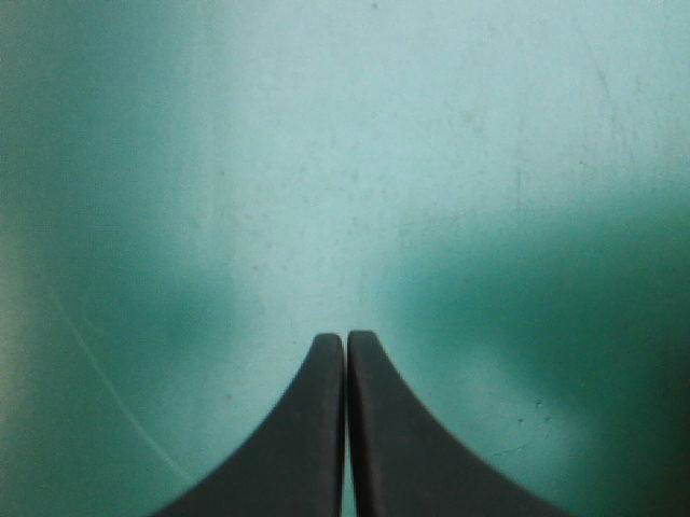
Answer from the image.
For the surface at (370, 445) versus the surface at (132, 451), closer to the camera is the surface at (370, 445).
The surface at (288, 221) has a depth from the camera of 9.5 inches.
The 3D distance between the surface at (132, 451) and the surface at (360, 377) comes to 6.5 inches.
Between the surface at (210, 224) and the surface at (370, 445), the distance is 6.7 inches.
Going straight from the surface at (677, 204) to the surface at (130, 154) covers 12.2 inches.
